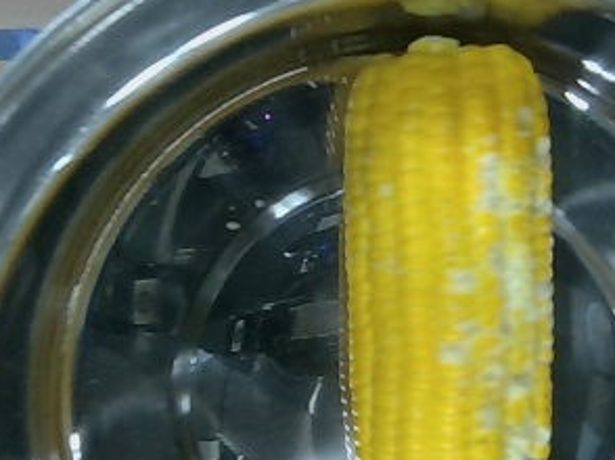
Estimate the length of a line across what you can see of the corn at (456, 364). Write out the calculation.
Actual size ≈ 4.5 cm
Edge pixels: (348, 364), (549, 364)
Size in the image = 549 − 348 = 201 px
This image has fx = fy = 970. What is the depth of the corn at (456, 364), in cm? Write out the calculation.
Depth = focal length × actual size ÷ size in the image = 970 × 4.5 ÷ 201 = 21.7 cm
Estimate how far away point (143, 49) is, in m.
0.18
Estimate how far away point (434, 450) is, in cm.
21.4
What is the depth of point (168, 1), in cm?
18.4
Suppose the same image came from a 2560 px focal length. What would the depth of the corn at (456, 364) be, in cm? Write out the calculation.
Depth = focal length × actual size ÷ size in the image = 2560 × 4.5 ÷ 201 = 57.3 cm
